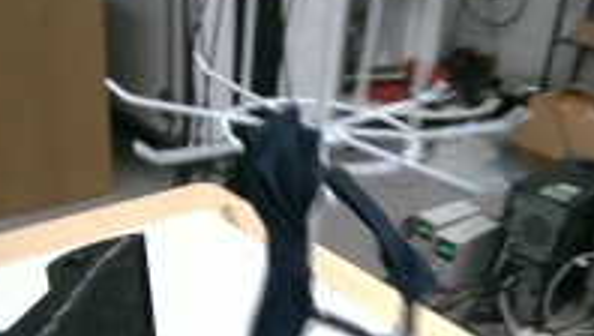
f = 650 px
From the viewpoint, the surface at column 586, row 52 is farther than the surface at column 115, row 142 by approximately 0.54 m.
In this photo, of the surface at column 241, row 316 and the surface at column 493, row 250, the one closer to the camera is the surface at column 241, row 316.
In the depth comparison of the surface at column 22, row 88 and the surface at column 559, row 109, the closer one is the surface at column 22, row 88.
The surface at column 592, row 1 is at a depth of 3.26 m.
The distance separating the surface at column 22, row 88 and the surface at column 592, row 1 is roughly 2.67 m.
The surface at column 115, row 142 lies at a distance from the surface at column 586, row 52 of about 2.26 m.
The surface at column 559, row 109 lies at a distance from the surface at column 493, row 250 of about 1.04 m.
